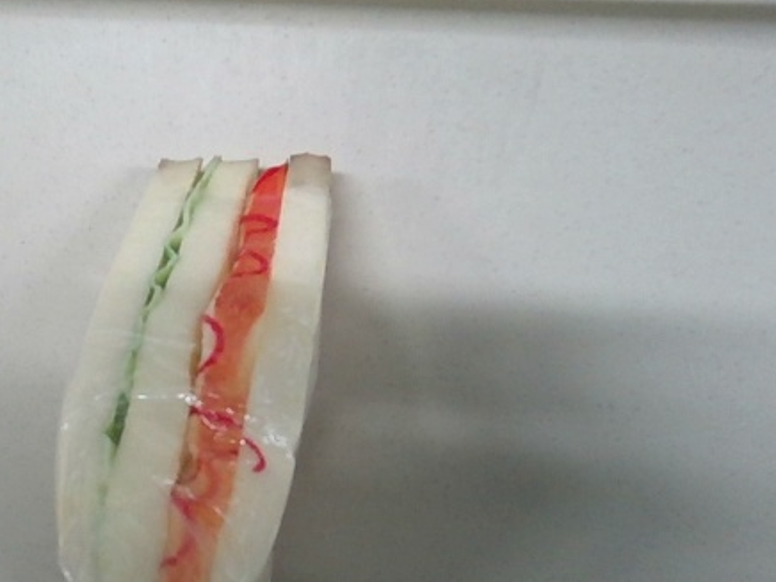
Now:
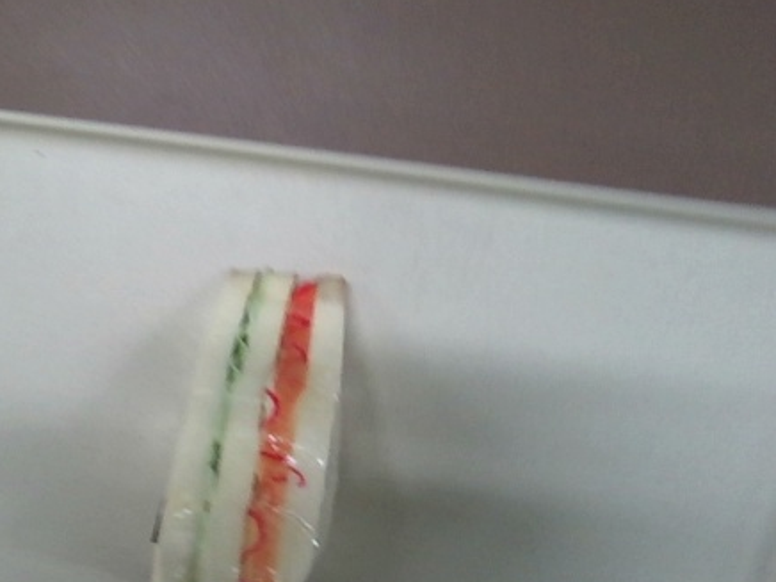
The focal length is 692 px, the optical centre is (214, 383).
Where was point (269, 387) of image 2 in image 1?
[210, 314]
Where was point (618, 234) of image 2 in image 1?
[736, 57]
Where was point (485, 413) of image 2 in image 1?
[539, 342]
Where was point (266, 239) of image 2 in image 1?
[217, 116]
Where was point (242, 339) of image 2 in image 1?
[173, 248]
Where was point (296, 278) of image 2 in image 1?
[257, 165]
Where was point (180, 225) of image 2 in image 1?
[100, 107]
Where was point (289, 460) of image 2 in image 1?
[244, 416]
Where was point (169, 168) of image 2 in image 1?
[78, 26]
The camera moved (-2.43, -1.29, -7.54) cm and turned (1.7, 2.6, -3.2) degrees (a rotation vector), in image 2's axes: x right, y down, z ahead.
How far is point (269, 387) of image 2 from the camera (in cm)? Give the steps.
In image 1: (210, 314)
Lens distortion: small
Without the rotation = (210, 314) rotated by (-1.7, -2.6, 3.2) degrees = (182, 334)
Parallax in x = 182 - 269 = -87 px
Pixels from centre = 182 - 214 = -32 px
Depth = (focal length · move right - pixels from centre · move ahead) / parallax = (692 · (-2.43) - (-32) · (-7.54)) / (-87) = (-1681.56 - 241.28) / (-87) = -1922.84 / (-87) = 22.1 cm
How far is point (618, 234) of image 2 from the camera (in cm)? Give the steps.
In image 1: (736, 57)
Lens distortion: small
Without the rotation = (736, 57) rotated by (-1.7, -2.6, 3.2) degrees = (698, 119)
Parallax in y = 119 - 234 = -115 px
Pixels from centre = 119 - 383 = -264 px
Depth = (focal length · move down - pixels from centre · move ahead) / parallax = (692 · (-1.29) - (-264) · (-7.54)) / (-115) = (-892.68 - 1990.56) / (-115) = -2883.24 / (-115) = 25.1 cm
